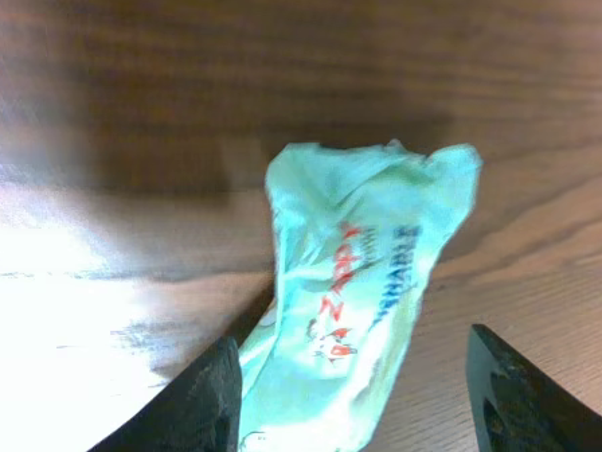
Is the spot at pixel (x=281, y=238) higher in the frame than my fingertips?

yes

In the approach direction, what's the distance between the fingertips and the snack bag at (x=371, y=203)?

4.5 centimeters

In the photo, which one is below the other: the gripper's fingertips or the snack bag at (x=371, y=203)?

the gripper's fingertips

